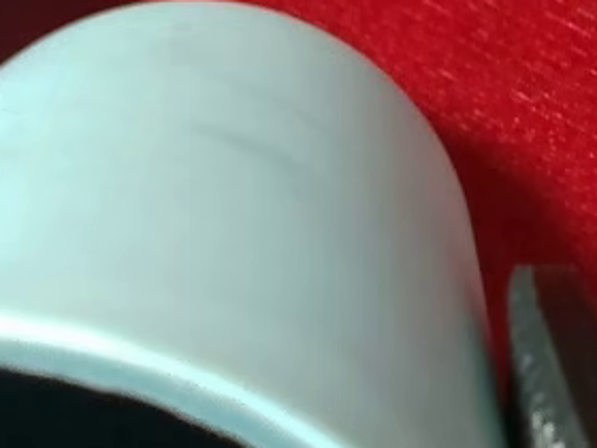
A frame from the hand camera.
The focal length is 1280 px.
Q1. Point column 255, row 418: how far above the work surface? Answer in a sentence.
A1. It's 4.7 inches up.

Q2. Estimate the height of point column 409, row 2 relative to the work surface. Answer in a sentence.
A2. Its height is 0.0 inches.

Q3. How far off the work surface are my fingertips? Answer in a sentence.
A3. The drop is 2.7 inches.

